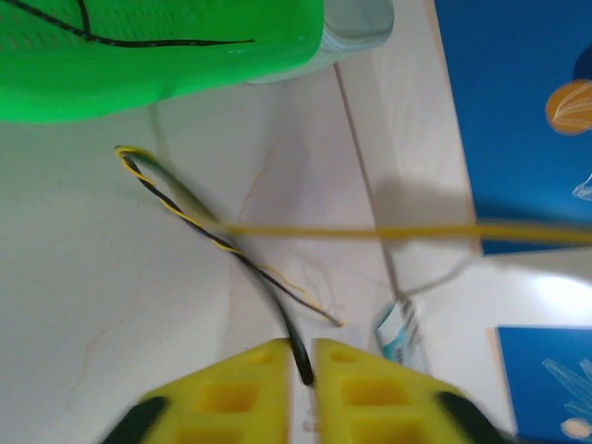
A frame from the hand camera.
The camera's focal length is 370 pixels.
The surface at x=502, y=356 has a depth from the camera of 59.8 cm.
Depth-wise, of the surface at x=540, y=289 and the surface at x=339, y=332, the nearer is the surface at x=339, y=332.
distance from the surface at x=263, y=271 to the surface at x=197, y=121 is roughly 13.1 cm
Of the surface at x=197, y=121 and the surface at x=308, y=240, the camera is farther from the surface at x=308, y=240.
